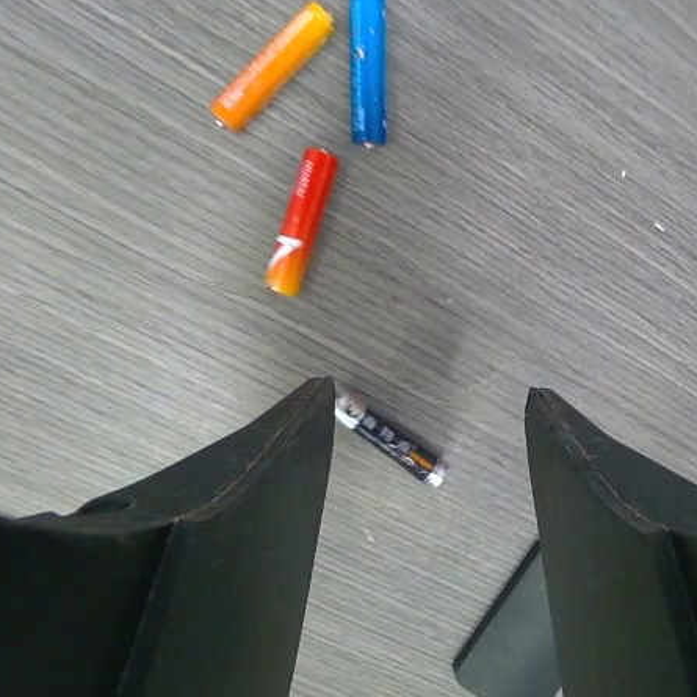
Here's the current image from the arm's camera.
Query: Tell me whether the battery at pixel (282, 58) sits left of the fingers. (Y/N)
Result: Y.
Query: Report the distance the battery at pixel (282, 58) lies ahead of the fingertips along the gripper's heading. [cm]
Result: Approx. 8.0 centimetres.
